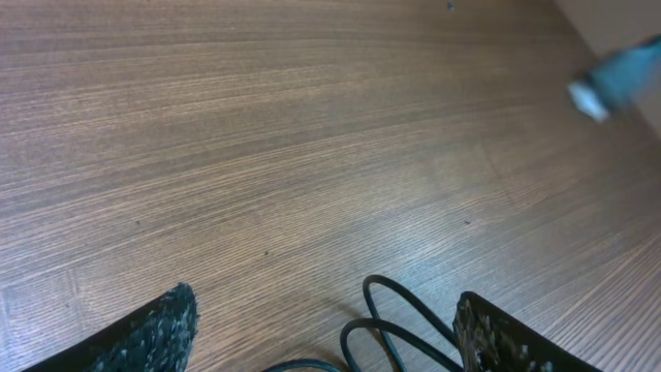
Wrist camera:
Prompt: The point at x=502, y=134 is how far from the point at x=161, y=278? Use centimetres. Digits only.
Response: 44.4

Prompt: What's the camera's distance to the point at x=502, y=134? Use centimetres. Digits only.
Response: 46.2

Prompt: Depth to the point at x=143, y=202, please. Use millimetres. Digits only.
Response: 260

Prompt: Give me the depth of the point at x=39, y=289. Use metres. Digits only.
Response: 0.216

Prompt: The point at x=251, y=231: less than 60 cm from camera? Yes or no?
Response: Yes

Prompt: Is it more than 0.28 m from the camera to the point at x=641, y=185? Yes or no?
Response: Yes

